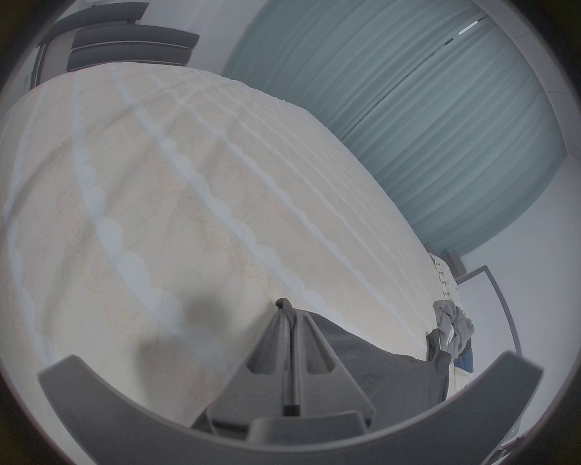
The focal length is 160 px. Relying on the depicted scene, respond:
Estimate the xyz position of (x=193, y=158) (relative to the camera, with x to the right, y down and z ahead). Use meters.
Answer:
(-0.092, -0.071, 0.126)

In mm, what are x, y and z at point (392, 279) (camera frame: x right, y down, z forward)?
(196, 89, 261)

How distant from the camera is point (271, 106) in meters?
0.42

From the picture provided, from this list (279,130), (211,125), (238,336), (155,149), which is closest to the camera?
(238,336)

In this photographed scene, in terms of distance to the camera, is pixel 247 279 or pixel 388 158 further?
pixel 388 158

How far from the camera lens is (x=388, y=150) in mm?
1100

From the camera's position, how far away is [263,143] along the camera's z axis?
0.23 metres

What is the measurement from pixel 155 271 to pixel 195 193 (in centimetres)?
6.7

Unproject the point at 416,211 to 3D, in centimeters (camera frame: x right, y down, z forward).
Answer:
(121.6, -20.9, 124.5)

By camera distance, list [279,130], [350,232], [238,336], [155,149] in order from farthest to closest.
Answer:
[279,130] > [350,232] > [155,149] > [238,336]

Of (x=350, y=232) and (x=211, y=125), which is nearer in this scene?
(x=211, y=125)

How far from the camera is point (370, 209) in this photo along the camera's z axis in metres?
0.41

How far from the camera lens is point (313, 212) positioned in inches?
8.07

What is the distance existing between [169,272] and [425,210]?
5.861ft

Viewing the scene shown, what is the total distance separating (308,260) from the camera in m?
0.15

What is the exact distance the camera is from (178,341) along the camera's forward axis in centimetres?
6.1

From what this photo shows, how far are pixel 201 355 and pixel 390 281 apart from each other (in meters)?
0.30

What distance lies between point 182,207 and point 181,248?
32mm

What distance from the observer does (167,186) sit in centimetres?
9.9

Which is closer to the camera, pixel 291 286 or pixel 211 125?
pixel 291 286

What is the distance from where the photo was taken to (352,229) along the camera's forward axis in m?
0.25

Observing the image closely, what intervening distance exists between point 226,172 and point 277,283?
117 mm

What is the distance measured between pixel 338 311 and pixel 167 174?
0.20 m
